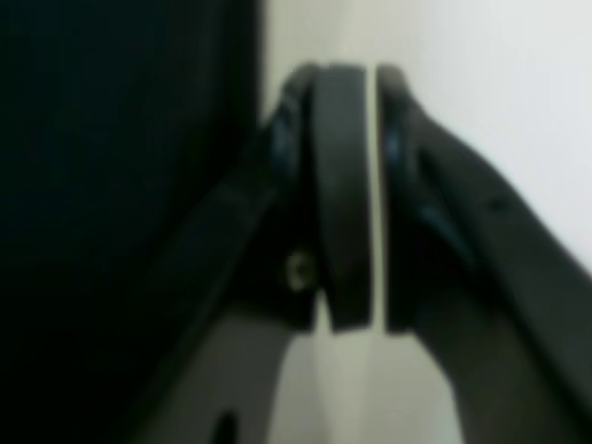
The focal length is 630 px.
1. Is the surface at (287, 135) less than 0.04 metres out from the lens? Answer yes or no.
no
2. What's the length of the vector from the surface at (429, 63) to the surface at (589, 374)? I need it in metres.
Approximately 0.113 metres.
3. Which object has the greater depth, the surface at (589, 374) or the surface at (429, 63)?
The more distant is the surface at (429, 63).
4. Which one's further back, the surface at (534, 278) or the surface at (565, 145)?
The surface at (565, 145) is deeper.
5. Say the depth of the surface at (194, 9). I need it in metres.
Close to 0.151 metres.
